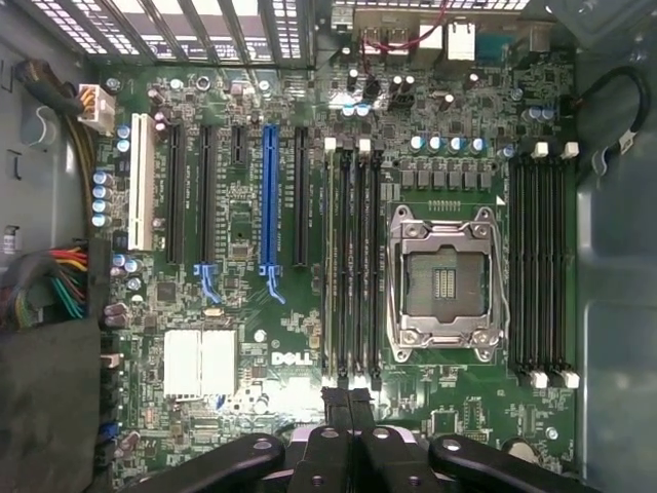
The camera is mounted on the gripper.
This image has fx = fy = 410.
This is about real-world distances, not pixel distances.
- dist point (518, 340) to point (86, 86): 31.8 centimetres.
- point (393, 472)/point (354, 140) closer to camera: Point (393, 472).
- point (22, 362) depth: 17.8 centimetres.
